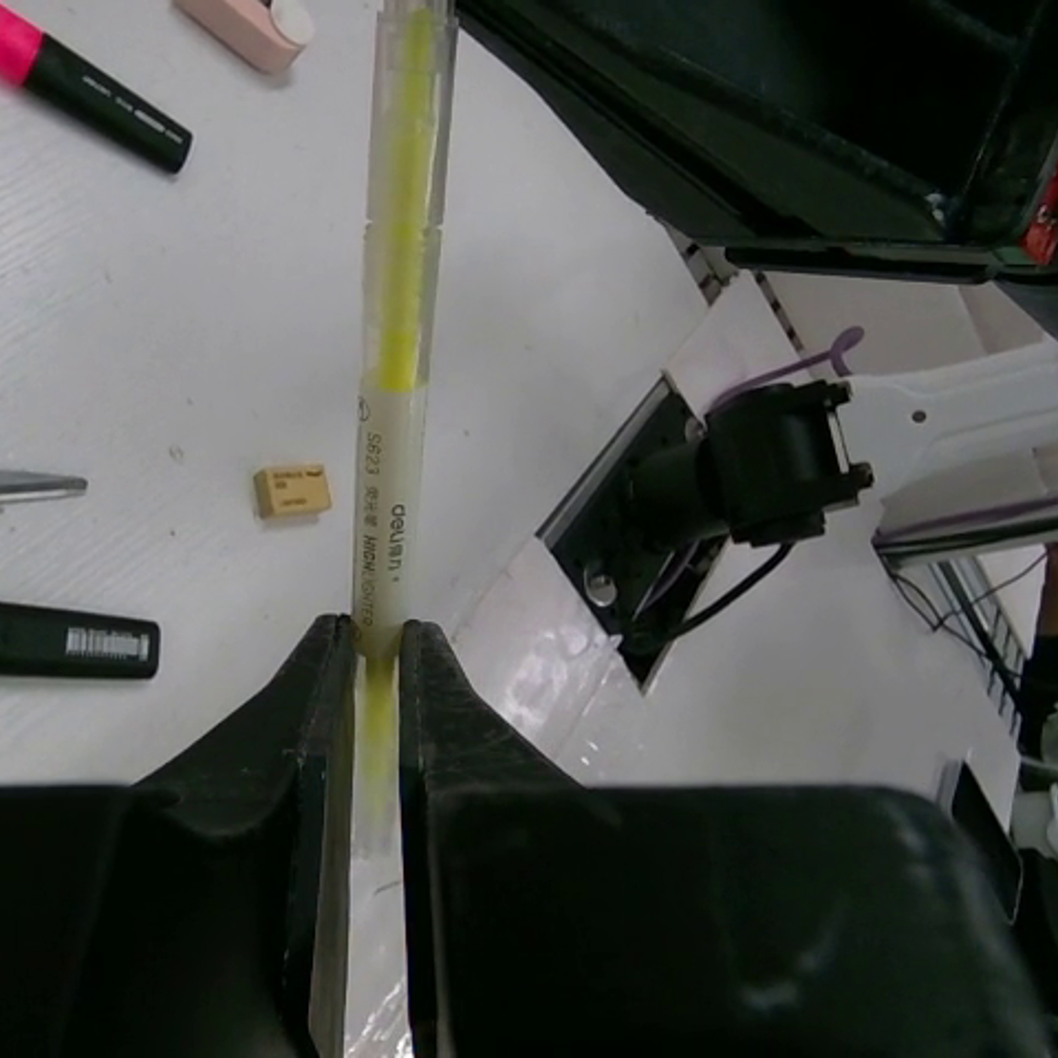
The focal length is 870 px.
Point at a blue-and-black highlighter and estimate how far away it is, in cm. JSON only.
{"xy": [5, 642], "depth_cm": 30.8}
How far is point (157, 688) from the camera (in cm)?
35.4
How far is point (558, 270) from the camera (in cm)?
58.3
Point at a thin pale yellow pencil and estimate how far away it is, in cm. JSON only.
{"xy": [391, 331], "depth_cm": 11.4}
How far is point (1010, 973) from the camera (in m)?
0.033
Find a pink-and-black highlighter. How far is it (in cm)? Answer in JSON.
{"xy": [87, 82], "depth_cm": 37.2}
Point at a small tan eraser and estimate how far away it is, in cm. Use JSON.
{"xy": [289, 490], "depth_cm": 40.0}
